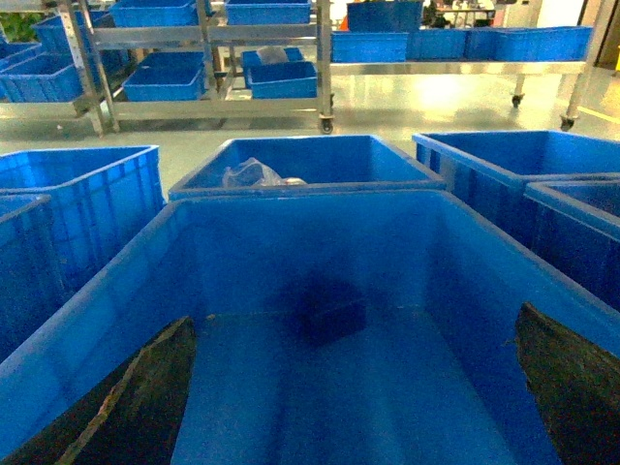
* **more distant of the spot at (73, 227) / the blue bin at (117, 281):** the spot at (73, 227)
* **the spot at (195, 214) z distance from camera:** 456 mm
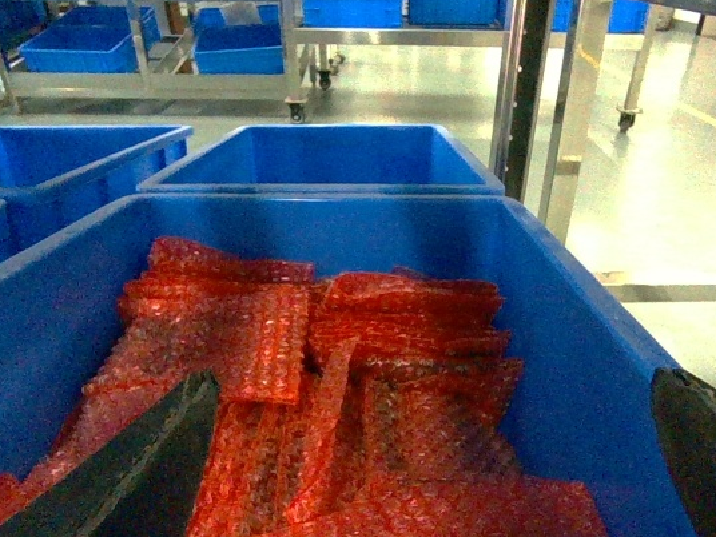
* **more distant of the steel post at (533, 74) / the red bubble wrap at (386, 448):** the steel post
* **the spot at (15, 440) z distance from camera:** 306 mm
